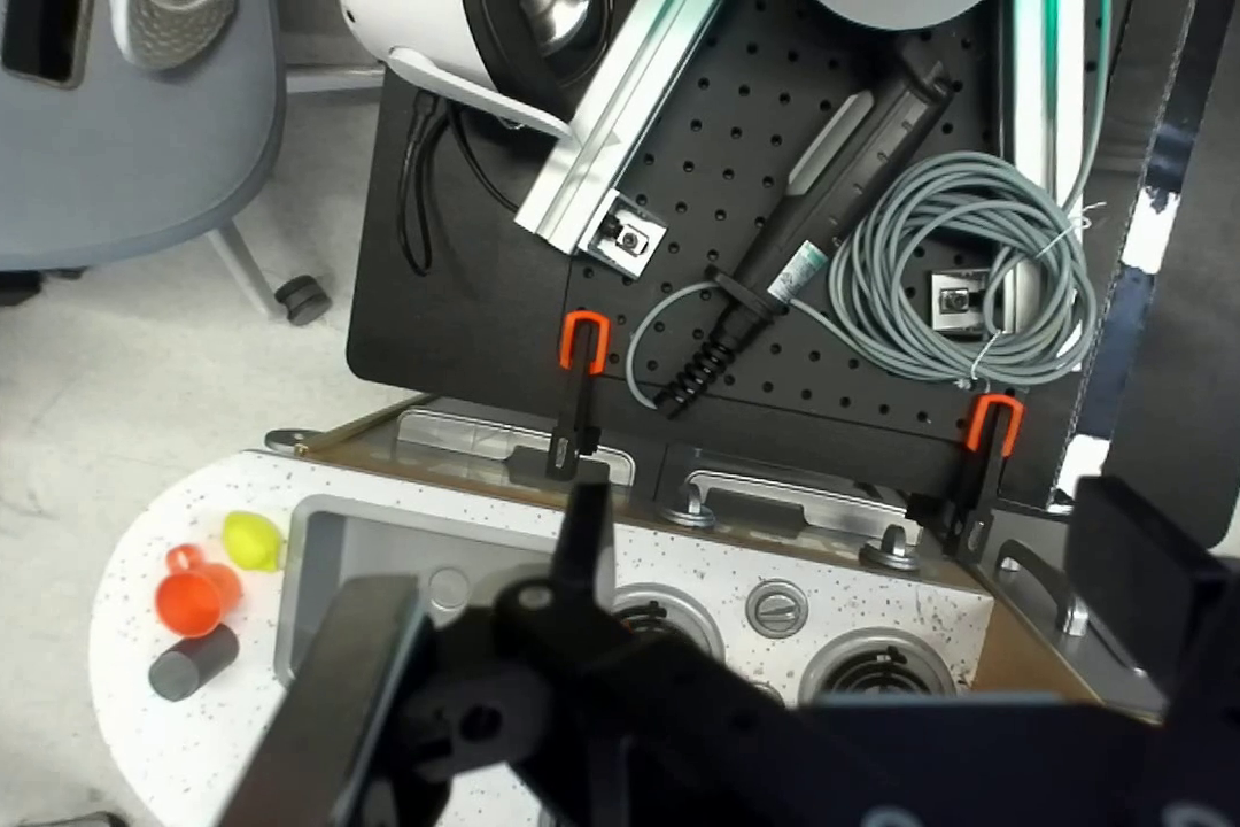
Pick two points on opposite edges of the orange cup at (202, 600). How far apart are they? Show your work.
Actual span ~ 5.4 cm
Edges: (167, 578), (224, 614)
Span in pixels = sqrt((224 - 167)**2 + (614 - 578)**2) = 67 px
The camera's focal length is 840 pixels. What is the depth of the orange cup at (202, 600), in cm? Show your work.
Depth = focal length * actual span / span in pixels = 840 * 5.4 / 67 = 67.7 cm
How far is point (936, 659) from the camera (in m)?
0.715
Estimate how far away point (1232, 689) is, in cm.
8.8
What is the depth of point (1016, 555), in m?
0.740
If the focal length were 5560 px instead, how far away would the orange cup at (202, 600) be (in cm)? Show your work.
Depth = focal length * actual span / span in pixels = 5560 * 5.4 / 67 = 448.1 cm
